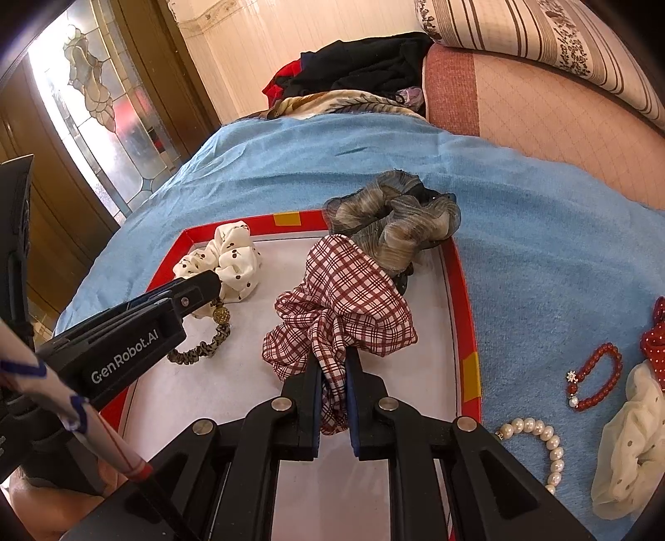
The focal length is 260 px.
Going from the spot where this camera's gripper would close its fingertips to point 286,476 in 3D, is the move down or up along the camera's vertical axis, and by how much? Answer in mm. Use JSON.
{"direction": "down", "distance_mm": 74}

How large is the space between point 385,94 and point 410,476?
578 millimetres

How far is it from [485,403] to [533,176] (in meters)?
0.306

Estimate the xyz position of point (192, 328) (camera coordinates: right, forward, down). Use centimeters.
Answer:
(-11.7, 19.6, 3.5)

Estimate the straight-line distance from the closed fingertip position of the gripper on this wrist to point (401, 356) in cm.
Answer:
5.0

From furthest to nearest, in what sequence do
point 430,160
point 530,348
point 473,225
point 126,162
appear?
point 126,162
point 430,160
point 473,225
point 530,348

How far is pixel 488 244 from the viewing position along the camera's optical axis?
186 millimetres

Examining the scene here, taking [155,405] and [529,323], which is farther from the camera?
[155,405]

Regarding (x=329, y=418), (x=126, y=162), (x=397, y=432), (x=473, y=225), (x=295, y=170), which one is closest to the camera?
(x=397, y=432)

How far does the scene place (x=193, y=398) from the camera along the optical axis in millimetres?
155

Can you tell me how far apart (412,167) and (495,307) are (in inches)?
8.25

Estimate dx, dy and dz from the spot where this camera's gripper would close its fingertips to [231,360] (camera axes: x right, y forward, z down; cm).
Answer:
(-7.0, 3.9, 1.6)

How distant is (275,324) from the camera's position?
0.181 metres

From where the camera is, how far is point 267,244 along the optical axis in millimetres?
235

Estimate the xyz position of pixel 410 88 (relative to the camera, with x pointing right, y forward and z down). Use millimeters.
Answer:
(171, 392, -416)

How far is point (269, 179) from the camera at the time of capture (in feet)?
1.077

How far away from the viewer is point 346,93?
0.406 meters

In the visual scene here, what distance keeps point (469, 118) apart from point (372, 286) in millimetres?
433

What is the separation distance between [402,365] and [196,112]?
1131 millimetres

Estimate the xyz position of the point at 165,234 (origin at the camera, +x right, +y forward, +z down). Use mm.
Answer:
(-246, 323, -80)

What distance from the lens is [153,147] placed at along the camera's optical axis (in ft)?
2.201

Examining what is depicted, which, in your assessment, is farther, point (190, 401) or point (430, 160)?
point (430, 160)

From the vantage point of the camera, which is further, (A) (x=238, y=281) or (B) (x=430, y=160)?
(B) (x=430, y=160)

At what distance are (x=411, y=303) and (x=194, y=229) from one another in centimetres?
23.0

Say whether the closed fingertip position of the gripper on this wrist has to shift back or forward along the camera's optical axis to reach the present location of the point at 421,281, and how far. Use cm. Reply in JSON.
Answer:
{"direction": "forward", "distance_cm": 5.2}

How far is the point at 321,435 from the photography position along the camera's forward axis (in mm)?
130

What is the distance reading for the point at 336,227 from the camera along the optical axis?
18.3cm
